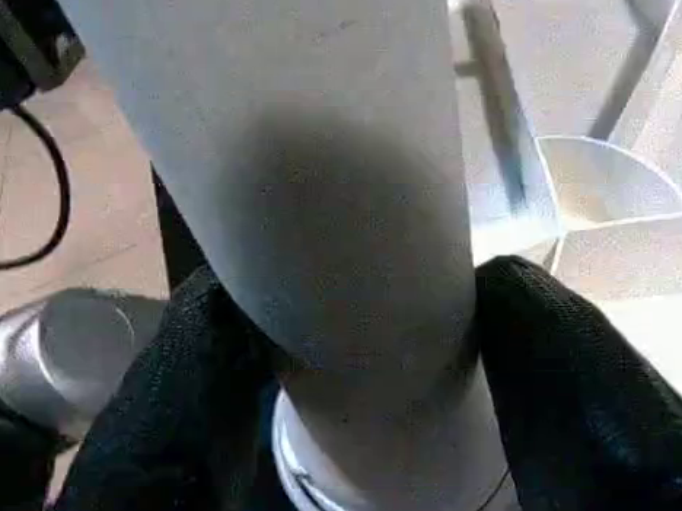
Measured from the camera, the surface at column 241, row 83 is 58 mm away.
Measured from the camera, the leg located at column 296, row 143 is 62 mm away.
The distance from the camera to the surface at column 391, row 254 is 74 mm.
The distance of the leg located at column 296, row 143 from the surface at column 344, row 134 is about 5 mm.
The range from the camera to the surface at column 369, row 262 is 74 mm.
